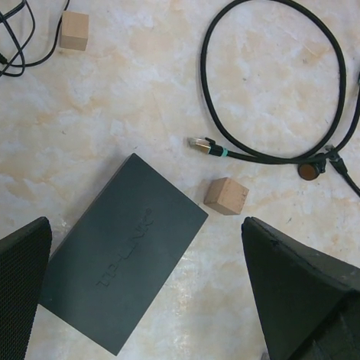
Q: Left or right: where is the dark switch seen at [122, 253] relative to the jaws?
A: Left.
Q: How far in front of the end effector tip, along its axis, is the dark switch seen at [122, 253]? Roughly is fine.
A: ~7 centimetres.
